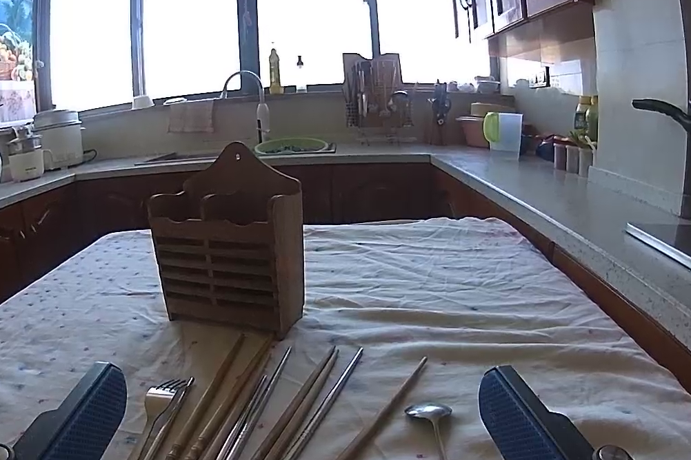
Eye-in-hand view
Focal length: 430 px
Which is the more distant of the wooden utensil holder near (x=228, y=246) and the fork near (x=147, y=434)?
the wooden utensil holder
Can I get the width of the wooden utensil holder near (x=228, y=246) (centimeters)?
16 cm
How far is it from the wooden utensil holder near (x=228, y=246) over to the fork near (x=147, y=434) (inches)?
7 in
